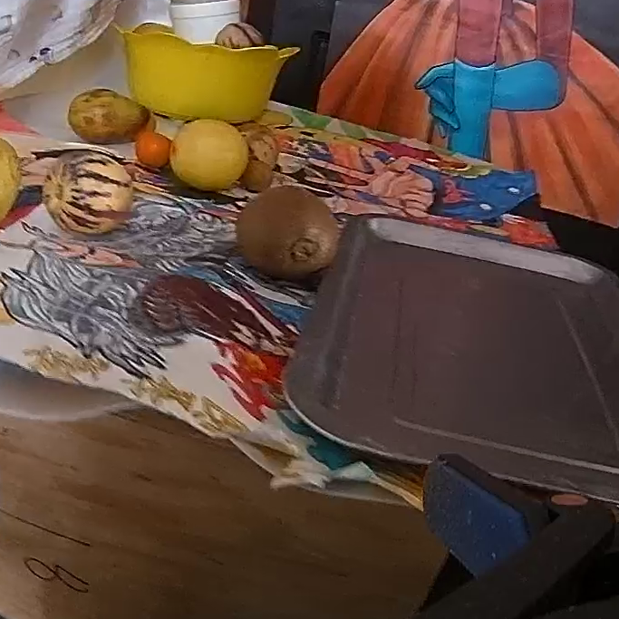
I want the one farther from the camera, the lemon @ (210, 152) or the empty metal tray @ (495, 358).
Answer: The lemon.
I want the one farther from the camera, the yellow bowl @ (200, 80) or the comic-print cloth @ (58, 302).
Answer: The yellow bowl.
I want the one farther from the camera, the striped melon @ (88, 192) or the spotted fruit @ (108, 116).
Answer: The spotted fruit.
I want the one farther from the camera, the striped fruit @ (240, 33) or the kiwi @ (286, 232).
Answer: The striped fruit.
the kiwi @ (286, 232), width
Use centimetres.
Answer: ~5.7 centimetres.
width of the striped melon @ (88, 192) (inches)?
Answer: ~2.1 inches.
